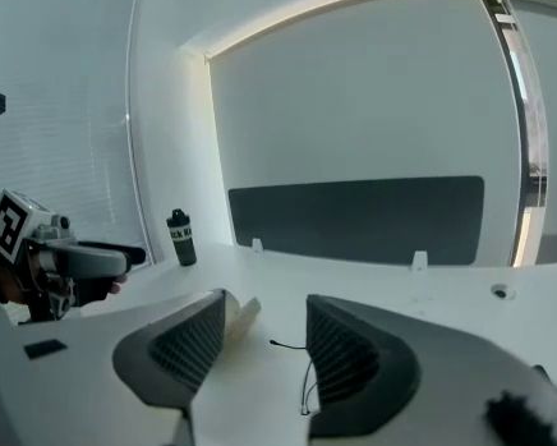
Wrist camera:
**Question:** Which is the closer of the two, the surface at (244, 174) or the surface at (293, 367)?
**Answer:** the surface at (293, 367)

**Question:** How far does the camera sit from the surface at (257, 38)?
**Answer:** 65.7 centimetres

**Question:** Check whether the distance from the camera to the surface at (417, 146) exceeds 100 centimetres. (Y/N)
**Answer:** N

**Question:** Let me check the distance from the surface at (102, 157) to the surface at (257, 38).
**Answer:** 84.7 centimetres

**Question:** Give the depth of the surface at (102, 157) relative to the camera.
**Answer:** 52.2 centimetres

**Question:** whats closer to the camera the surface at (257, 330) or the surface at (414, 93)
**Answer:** the surface at (257, 330)

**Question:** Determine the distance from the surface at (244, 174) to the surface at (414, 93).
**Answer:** 76.8 centimetres

